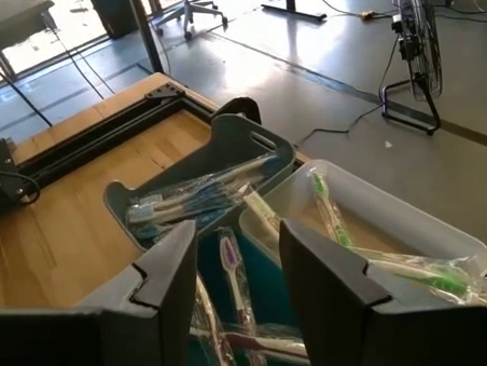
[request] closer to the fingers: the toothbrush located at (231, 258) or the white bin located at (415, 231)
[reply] toothbrush
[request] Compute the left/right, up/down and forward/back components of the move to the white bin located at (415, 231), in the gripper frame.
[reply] right: 18.1 cm / down: 11.0 cm / forward: 18.8 cm
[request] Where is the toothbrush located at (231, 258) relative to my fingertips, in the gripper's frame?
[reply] right: 0.8 cm / down: 12.9 cm / forward: 17.3 cm
